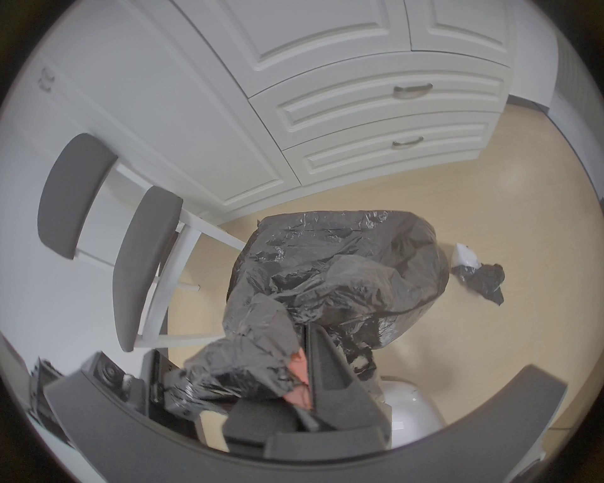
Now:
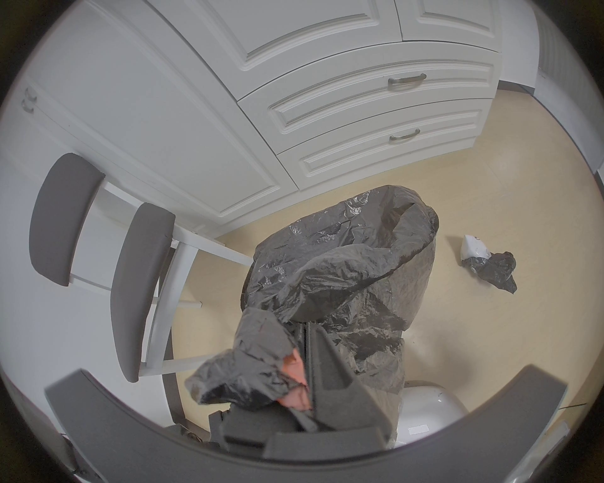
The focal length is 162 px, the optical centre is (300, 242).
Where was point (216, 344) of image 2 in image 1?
[209, 326]
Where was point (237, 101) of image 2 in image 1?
[248, 98]
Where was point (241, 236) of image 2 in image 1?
[242, 225]
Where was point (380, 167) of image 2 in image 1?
[382, 171]
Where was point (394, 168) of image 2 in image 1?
[396, 172]
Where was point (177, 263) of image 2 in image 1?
[180, 245]
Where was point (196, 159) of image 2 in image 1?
[205, 149]
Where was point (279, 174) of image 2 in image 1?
[284, 169]
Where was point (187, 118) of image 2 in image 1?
[200, 110]
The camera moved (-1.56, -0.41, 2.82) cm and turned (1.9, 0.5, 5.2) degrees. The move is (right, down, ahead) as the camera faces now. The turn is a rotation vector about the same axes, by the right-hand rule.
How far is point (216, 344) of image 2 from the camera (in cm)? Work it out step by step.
Match in image 1: (209, 326)
Lens distortion: too large to triangulate
Depth by eye ~ 61.7 cm
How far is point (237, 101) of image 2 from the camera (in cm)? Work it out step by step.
Match in image 1: (248, 98)
Lens distortion: too large to triangulate
Depth by eye ~ 27.8 cm
